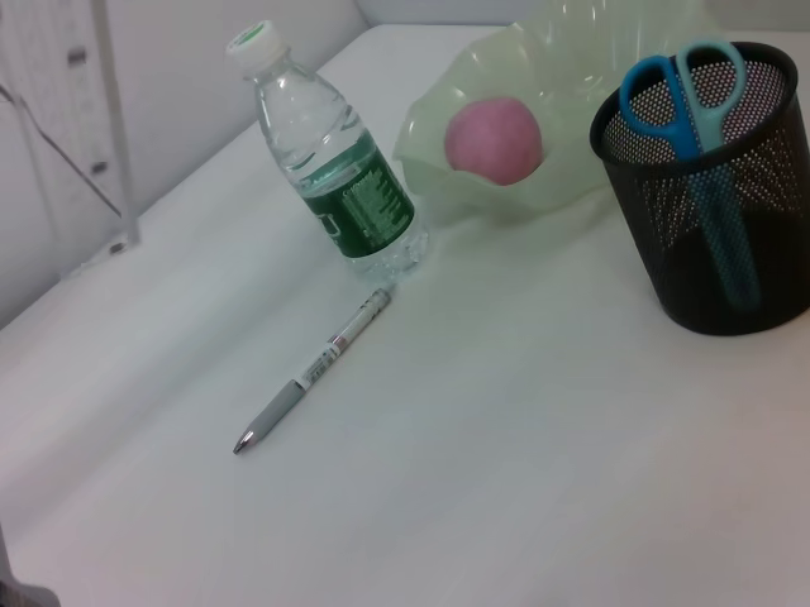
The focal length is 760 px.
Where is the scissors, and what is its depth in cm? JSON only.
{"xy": [722, 218], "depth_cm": 31.0}
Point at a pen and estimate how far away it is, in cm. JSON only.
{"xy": [375, 304], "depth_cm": 49.9}
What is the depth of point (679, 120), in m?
0.337
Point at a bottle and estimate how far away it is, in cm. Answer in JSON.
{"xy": [322, 146], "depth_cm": 45.9}
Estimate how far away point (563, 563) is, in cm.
31.7
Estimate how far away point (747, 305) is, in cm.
34.0
